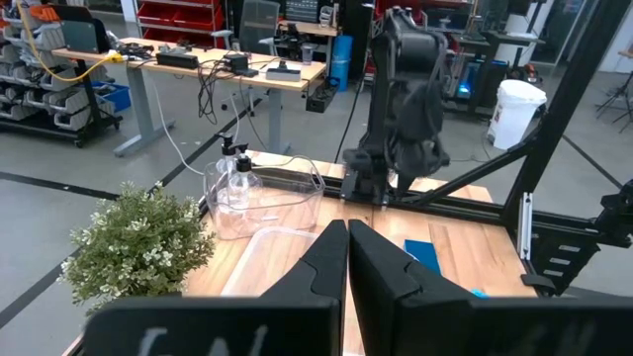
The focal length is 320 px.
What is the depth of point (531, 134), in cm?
68.5
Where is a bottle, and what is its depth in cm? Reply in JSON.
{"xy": [244, 182], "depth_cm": 65.7}
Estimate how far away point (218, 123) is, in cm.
326.0
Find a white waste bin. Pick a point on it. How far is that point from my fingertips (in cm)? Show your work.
Where the fingertips would meet: pixel (348, 236), depth ≈ 11.0 cm
White waste bin: pixel (521, 97), depth ≈ 293.5 cm
Ahead = object depth - fingertip depth = 293.5 - 11.0 = 282.5 cm
Right of the fingertips ≈ 186.5 cm
Down from the fingertips ≈ -79.2 cm
Distance = √(ahead² + right² + down²) = √(282.5² + 186.5² + (-79.2)²) = 347.7 cm
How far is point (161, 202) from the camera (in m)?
0.451
